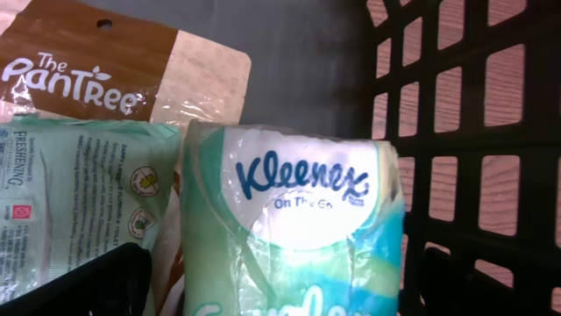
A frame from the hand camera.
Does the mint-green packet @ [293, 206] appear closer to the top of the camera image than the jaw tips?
yes
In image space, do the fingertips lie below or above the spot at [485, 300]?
above
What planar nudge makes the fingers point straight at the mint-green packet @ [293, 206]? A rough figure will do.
3 mm to the right and 36 mm up
